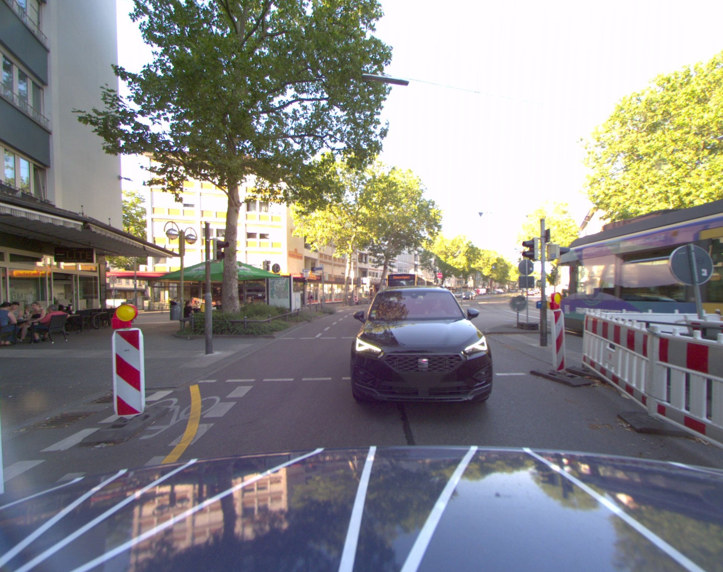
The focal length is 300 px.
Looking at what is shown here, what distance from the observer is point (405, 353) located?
3481 mm

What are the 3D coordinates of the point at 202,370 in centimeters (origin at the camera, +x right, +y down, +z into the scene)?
(-350, 187, 668)

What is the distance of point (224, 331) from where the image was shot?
33.9ft

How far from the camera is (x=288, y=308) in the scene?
16663 millimetres

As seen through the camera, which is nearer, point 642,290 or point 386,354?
point 386,354

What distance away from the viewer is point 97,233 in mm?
9694

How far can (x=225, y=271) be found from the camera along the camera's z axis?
12.2 meters

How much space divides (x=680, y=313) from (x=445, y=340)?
6.09 meters

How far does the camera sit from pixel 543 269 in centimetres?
754

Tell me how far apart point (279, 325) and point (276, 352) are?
335cm

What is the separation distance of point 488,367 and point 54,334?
1239cm

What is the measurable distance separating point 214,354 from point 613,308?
431 inches

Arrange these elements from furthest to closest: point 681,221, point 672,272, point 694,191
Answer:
point 694,191, point 681,221, point 672,272

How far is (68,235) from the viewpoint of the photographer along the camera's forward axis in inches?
407

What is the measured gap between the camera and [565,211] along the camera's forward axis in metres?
53.1

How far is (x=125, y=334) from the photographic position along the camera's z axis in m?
12.4

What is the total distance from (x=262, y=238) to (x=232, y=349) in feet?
103

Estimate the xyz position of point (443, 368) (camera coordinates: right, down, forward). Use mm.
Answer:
(915, 908, 3227)

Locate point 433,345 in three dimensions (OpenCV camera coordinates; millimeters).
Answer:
(922, 756, 3743)

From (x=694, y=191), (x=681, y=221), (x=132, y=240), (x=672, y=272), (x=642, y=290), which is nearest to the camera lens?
(x=672, y=272)

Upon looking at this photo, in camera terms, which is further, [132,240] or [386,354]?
[132,240]

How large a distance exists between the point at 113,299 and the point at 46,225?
69.1ft

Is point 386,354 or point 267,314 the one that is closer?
point 386,354
